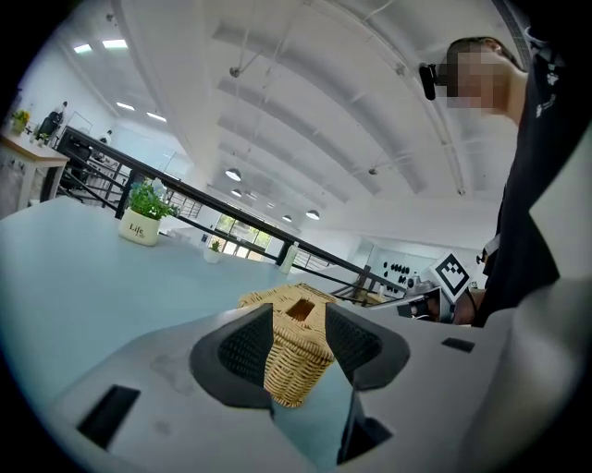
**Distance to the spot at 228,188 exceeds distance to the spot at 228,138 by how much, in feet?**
8

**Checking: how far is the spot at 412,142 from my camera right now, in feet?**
7

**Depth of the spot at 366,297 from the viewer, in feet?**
5

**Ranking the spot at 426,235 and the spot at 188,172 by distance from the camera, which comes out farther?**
spot at 188,172

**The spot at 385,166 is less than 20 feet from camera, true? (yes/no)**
yes

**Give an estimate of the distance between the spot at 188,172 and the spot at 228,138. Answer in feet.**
6

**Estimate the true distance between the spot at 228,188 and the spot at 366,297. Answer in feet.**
24

